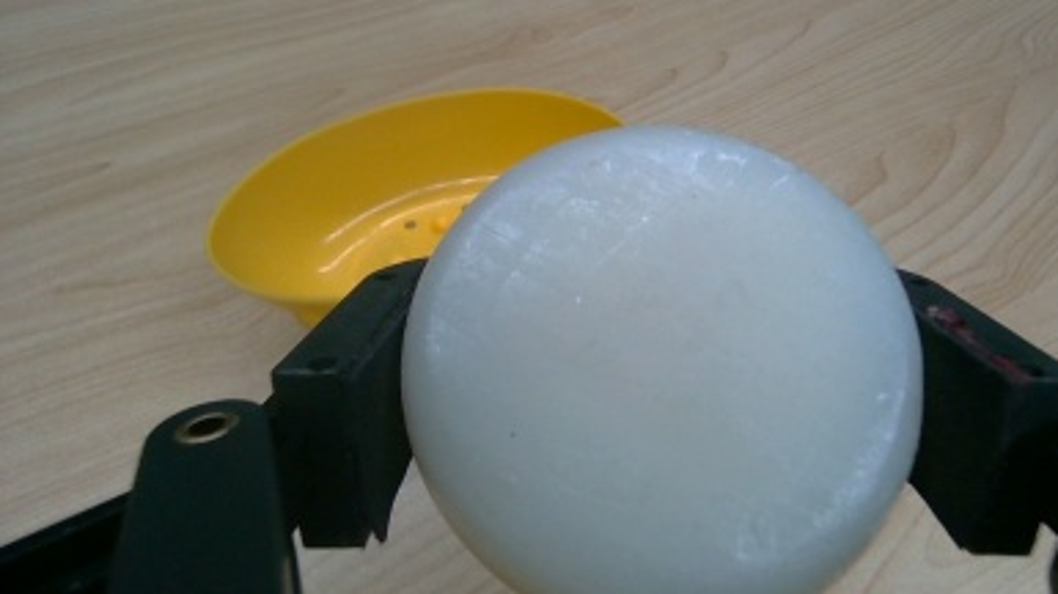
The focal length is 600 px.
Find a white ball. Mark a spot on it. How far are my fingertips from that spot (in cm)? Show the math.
Where the fingertips would meet: at (636, 298), depth ≈ 11.2 cm
White ball: at (666, 364), depth ≈ 7.0 cm
Forward = object depth - fingertip depth = 7.0 - 11.2 = -4.2 cm
Right of the fingertips ≈ -0.1 cm
Down from the fingertips ≈ 0.5 cm
Distance = √(forward² + right² + down²) = √((-4.2)² + (-0.1)² + 0.5²) = 4.2 cm
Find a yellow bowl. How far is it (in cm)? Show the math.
Position in the image: (350, 202)
Edges: (229, 278), (536, 91)
Span in the image = √((536 - 229)² + (278 - 91)²) = 359 px
Actual span ≈ 10.9 cm
Distance from the camera = focal length × actual span / span in the image = 600 × 10.9 / 359 = 18.2 cm
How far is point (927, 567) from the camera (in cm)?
17.5
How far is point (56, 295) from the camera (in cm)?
20.7
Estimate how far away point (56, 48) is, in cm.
28.2
